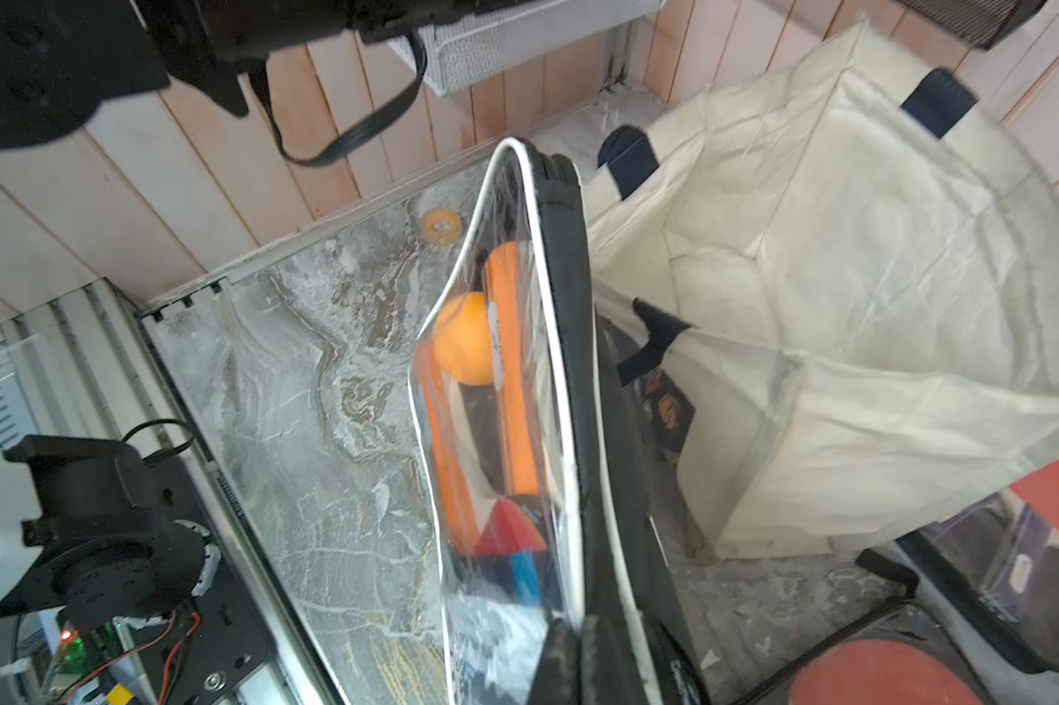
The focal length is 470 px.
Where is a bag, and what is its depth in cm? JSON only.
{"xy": [840, 257], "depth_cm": 42.1}
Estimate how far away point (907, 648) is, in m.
0.376
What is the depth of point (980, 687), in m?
0.365
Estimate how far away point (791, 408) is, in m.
0.240
